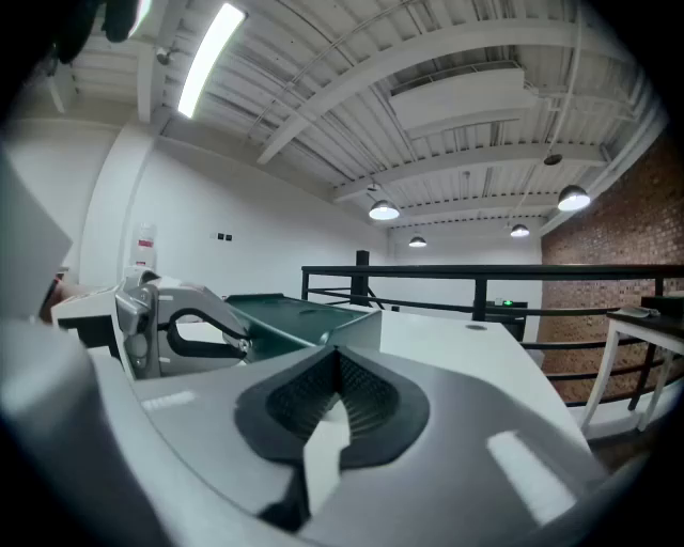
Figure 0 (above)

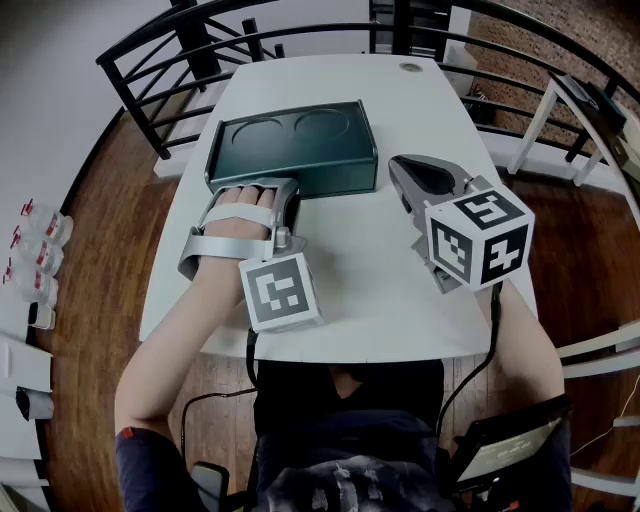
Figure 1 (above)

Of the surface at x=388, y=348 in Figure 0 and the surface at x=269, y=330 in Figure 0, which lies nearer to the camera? the surface at x=269, y=330 in Figure 0
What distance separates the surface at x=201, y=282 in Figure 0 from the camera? 1510 mm
